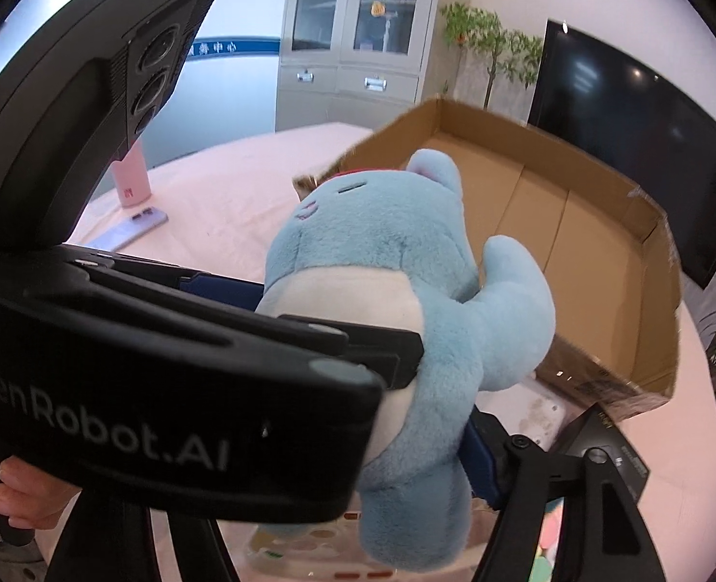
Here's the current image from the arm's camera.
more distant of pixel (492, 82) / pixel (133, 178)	Pixel (492, 82).
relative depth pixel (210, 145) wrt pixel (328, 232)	111.1 centimeters.
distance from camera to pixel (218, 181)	47.6 centimeters.
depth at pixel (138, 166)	37.7 centimeters.
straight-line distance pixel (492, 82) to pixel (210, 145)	137.1 centimeters.
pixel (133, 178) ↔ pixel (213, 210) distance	19.2 centimeters.
